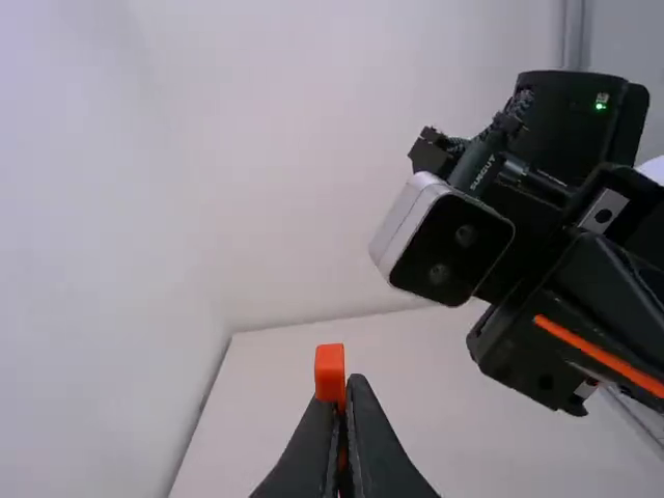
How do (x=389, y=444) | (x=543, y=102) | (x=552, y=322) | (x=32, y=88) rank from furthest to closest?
(x=32, y=88) → (x=543, y=102) → (x=552, y=322) → (x=389, y=444)

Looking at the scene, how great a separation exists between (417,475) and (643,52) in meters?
0.995

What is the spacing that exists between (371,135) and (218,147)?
0.316 metres

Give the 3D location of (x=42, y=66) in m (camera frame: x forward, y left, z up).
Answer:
(0.487, 0.363, 0.226)

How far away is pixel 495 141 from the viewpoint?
15.2 centimetres

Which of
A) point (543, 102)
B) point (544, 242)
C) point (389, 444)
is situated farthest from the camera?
point (543, 102)

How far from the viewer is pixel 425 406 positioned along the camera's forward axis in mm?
663

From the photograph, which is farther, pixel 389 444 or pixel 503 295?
pixel 503 295

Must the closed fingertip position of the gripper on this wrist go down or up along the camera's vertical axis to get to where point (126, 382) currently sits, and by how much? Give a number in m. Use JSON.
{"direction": "down", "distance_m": 0.143}

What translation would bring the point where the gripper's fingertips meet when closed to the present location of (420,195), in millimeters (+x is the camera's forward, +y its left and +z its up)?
(55, -29, 56)

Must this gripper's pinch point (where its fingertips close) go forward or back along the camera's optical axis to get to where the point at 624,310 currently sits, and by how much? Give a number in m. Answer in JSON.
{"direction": "forward", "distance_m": 0.033}

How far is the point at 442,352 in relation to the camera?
2.587 ft

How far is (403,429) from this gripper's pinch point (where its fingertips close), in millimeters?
589

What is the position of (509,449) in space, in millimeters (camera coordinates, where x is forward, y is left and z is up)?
(561, -236, -275)

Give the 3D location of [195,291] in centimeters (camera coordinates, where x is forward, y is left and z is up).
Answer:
(82.9, 29.8, -7.8)

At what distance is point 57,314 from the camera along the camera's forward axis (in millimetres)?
449

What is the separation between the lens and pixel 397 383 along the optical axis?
0.726 meters

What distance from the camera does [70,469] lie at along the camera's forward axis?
1.412 ft

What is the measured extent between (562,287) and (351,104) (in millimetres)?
723

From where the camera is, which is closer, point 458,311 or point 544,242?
point 544,242

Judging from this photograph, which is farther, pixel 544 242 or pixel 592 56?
pixel 592 56

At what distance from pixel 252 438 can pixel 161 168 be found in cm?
50.9

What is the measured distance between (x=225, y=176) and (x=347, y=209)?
0.266m

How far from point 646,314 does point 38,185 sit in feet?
1.816

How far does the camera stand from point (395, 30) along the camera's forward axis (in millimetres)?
755

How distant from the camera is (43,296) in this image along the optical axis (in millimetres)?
433

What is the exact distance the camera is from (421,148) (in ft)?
0.563
